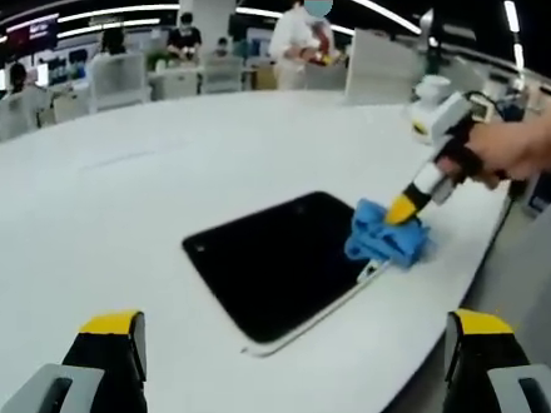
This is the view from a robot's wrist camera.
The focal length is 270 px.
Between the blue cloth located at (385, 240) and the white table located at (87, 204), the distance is 43 cm.
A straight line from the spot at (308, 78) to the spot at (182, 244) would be 153 cm long.
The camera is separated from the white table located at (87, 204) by 34 cm.
